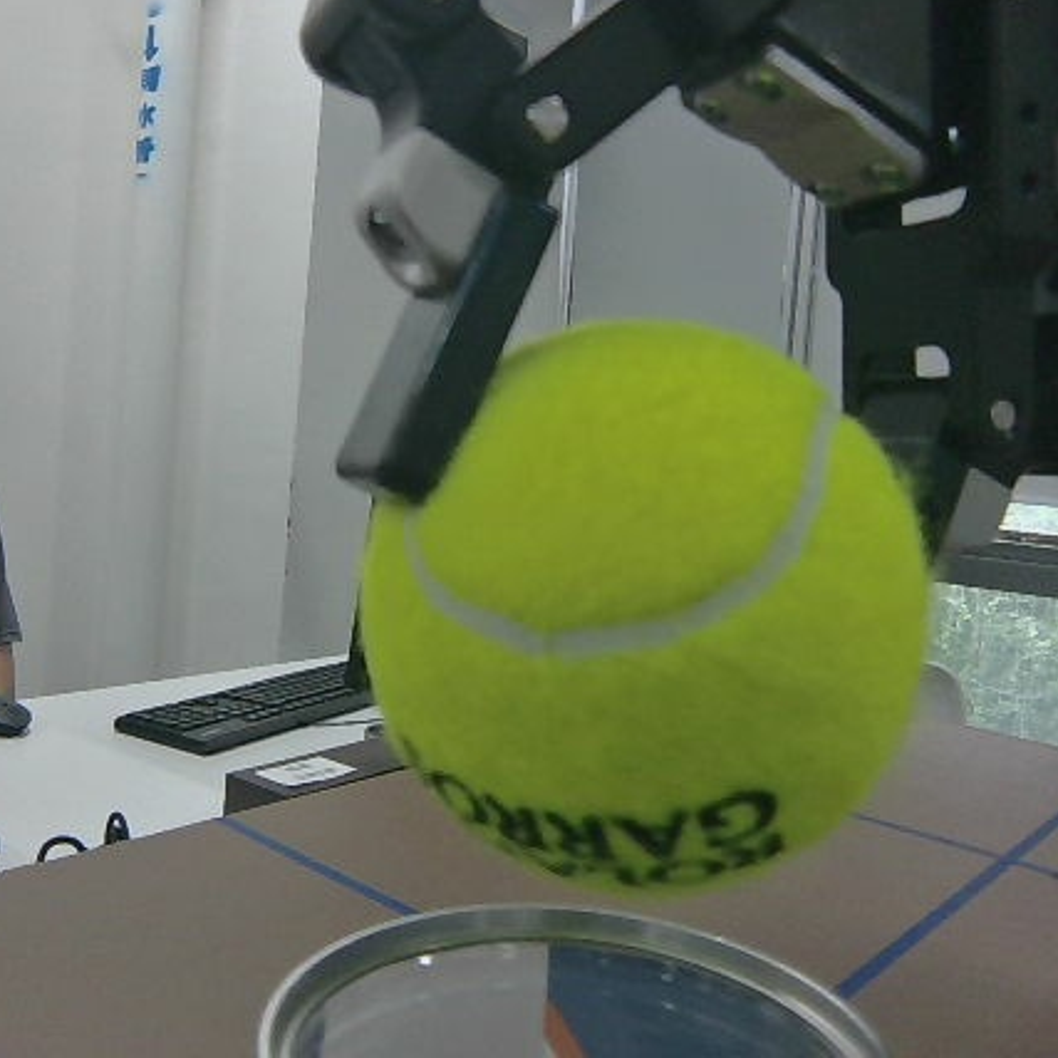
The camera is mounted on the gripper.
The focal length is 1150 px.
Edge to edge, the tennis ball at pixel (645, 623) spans 6 cm.
